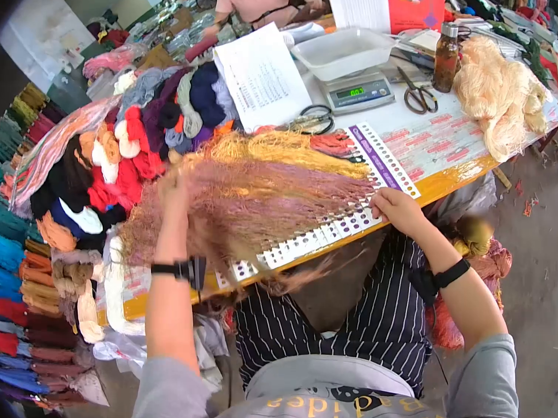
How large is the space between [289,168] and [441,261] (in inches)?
14.55

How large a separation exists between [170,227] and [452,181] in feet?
1.88

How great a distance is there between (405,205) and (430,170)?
172 millimetres

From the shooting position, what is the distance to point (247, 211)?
51.0 centimetres

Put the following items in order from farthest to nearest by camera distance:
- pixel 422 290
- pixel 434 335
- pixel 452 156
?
pixel 434 335, pixel 452 156, pixel 422 290

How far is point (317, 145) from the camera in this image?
52.8cm

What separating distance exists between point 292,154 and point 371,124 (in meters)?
0.22

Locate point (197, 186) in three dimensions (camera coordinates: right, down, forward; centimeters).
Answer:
(-21.2, -5.8, 56.5)

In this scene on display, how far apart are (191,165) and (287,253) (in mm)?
350

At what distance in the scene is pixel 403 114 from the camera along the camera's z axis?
513 mm

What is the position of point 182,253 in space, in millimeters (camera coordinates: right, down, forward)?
(-167, 77, 365)

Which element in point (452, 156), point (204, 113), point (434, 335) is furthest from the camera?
point (434, 335)

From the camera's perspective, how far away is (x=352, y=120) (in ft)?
1.81

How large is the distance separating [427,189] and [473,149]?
0.653 feet

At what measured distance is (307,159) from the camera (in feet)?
1.70

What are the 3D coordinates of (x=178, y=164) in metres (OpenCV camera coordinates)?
(-0.279, -0.122, 0.579)

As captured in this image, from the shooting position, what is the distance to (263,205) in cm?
50.3

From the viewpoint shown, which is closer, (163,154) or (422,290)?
(422,290)

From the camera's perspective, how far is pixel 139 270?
2.002 ft

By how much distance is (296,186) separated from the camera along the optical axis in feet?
1.63

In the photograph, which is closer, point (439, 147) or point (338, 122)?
point (439, 147)

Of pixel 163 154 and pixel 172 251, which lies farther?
pixel 163 154

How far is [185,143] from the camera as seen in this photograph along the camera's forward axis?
553mm
